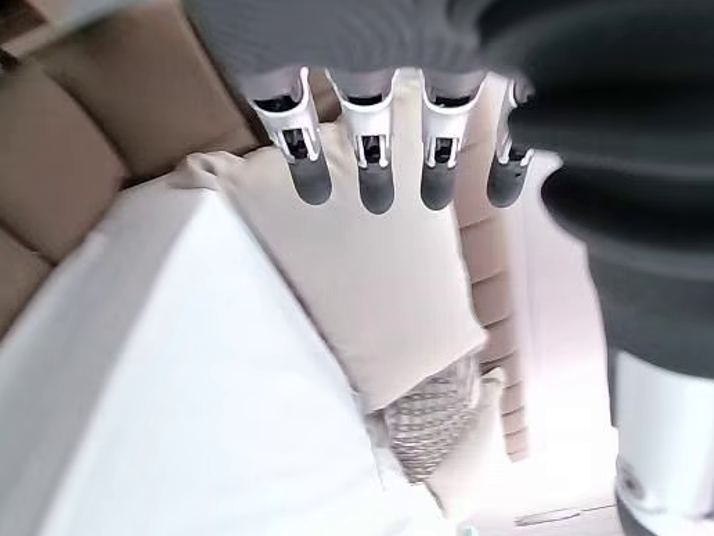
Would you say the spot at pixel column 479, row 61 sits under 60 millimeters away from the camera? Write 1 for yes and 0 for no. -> 0
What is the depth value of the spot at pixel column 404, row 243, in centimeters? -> About 69.9 centimeters from the camera.
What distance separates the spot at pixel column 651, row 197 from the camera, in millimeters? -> Depth: 70 millimeters.
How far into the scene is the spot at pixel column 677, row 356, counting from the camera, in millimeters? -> 88 millimeters or so.
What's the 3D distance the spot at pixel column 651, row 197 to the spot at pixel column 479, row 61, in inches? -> Best guess: 1.4 inches.
